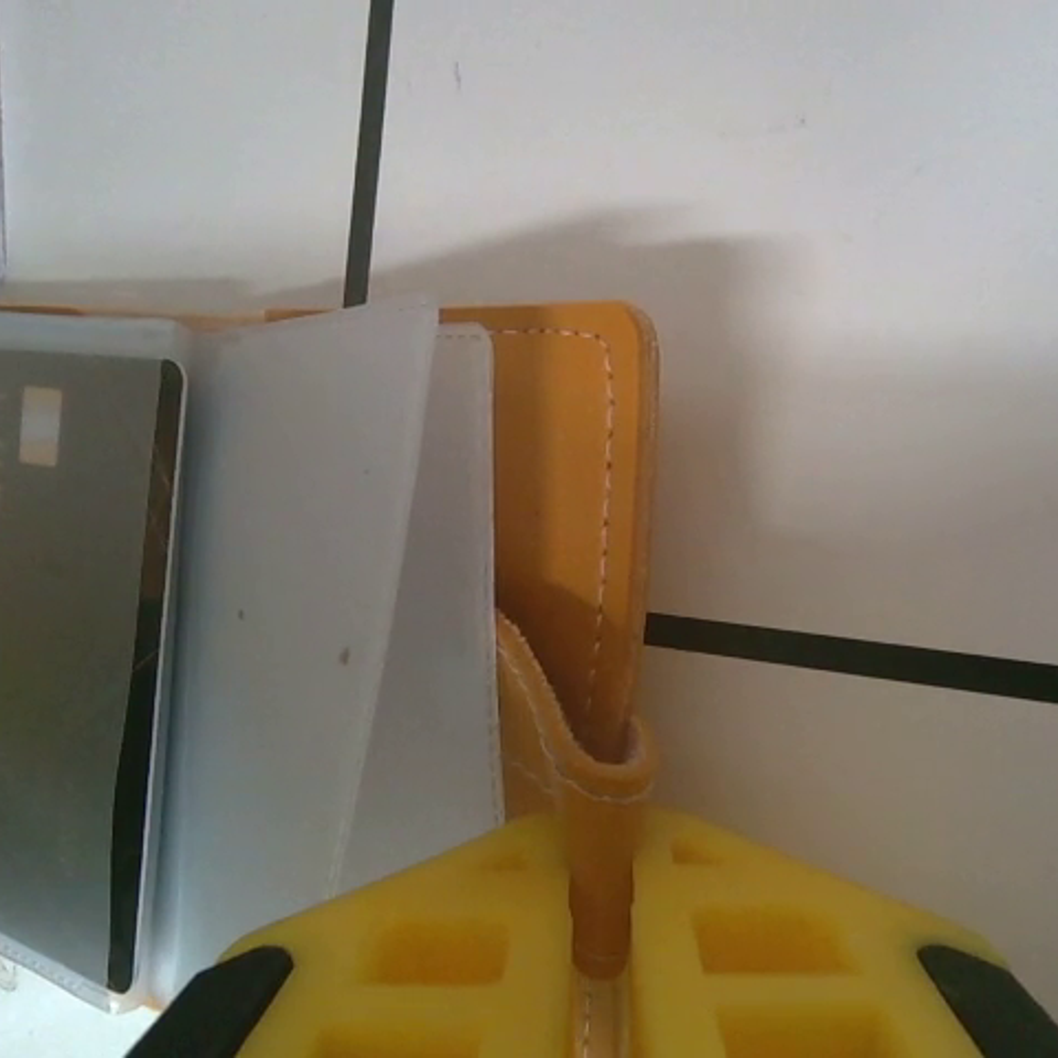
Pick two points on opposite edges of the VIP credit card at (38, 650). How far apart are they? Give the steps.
Physical size ~ 8.5 cm
Edge pixels: (17, 939), (60, 356)
Apparent size = sqrt((60 - 17)**2 + (939 - 356)**2) = 585 px
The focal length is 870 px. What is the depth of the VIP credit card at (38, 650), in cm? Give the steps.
Depth = focal length * physical size / apparent size = 870 * 8.5 / 585 = 12.6 cm
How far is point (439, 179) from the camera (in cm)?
11.7
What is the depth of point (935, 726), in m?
0.093
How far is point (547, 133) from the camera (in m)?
0.111
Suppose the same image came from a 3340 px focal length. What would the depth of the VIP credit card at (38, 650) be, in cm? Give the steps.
Depth = focal length * physical size / apparent size = 3340 * 8.5 / 585 = 48.5 cm
